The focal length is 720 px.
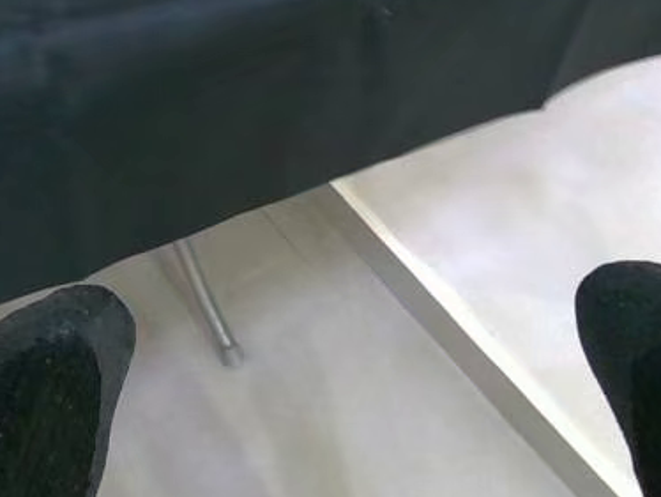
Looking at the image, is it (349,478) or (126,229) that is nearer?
(126,229)

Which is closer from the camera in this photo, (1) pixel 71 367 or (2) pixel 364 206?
(1) pixel 71 367

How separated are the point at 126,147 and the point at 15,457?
19.7cm

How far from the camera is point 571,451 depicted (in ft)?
2.98

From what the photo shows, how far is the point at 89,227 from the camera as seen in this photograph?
0.27 m

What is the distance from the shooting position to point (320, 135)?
0.31m

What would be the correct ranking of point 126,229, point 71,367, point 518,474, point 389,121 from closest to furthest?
point 71,367 < point 126,229 < point 389,121 < point 518,474

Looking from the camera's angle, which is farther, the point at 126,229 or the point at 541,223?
the point at 541,223

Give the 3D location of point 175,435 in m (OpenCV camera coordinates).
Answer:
(-0.189, 0.228, 0.881)

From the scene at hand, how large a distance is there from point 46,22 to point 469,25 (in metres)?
0.18

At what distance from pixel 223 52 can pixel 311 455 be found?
2.400 ft

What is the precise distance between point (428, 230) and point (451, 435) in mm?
272

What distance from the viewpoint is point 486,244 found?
908 millimetres

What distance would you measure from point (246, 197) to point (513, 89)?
0.16m

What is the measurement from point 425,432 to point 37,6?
2.697ft

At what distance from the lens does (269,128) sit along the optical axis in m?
0.29

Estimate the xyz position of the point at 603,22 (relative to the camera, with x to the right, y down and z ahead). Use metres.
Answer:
(0.144, -0.119, 0.379)

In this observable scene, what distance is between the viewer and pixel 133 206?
0.899ft

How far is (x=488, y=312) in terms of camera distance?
95.8 cm

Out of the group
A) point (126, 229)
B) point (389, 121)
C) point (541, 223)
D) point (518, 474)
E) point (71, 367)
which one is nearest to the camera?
point (71, 367)

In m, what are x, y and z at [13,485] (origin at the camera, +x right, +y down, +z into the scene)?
(-0.029, 0.022, 0.066)

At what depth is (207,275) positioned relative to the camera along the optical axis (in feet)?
3.32

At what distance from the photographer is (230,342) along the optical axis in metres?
0.95
